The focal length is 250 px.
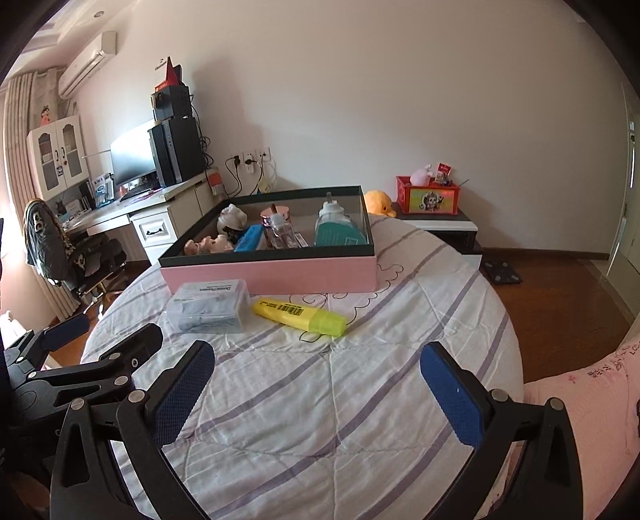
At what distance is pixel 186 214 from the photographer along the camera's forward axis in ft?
3.626

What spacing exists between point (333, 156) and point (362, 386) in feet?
4.335

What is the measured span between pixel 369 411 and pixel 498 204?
169.3 cm

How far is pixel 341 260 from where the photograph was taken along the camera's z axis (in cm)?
25.0

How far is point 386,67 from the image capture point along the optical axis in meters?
0.933

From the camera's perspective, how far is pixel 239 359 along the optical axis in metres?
0.209

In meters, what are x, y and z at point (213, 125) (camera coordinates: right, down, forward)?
(-0.616, -0.897, 1.198)

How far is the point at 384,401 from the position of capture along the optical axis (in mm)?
158

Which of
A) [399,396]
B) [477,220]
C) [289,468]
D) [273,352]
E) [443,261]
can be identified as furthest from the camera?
[477,220]

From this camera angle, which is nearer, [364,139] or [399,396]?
[399,396]

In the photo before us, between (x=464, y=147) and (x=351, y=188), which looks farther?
(x=464, y=147)

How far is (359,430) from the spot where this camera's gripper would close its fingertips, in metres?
0.078

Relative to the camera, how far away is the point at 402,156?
1.210 m

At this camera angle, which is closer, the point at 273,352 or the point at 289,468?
the point at 289,468

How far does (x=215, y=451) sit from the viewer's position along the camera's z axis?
0.434 feet

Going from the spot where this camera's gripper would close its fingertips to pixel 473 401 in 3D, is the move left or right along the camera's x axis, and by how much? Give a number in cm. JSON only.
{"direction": "right", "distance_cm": 5.1}

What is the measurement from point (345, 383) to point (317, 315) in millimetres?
71

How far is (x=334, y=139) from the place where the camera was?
1.208 metres

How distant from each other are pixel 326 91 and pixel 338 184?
21.75 inches

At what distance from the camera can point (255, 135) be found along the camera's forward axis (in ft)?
4.039

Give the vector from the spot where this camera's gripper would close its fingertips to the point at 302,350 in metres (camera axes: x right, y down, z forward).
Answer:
(-0.012, 0.032, 0.083)

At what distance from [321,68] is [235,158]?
73.4 cm

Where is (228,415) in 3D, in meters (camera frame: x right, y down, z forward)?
(-0.067, 0.110, 0.160)

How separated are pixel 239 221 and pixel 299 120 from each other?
3.507ft

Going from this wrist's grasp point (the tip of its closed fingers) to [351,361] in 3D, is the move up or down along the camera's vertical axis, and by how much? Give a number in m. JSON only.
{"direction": "down", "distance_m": 0.036}

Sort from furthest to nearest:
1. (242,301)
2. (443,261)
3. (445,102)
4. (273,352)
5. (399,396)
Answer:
1. (445,102)
2. (443,261)
3. (242,301)
4. (273,352)
5. (399,396)

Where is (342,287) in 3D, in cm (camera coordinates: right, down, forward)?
(3.0, 1.5, 26.9)
